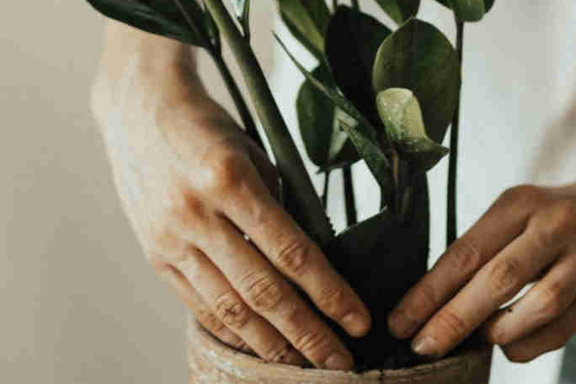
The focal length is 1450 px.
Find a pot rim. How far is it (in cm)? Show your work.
Location: (327, 373)
Edges: (190, 337), (487, 361)
Size in the image = √((487 − 190)² + (361 − 337)²) = 298 px
Real size ≈ 14.6 cm
Depth = focal length × real size ÷ size in the image = 1450 × 14.6 ÷ 298 = 71.0 cm
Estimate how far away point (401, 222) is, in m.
0.73
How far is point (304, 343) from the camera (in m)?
0.71
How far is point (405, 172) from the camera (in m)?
0.71
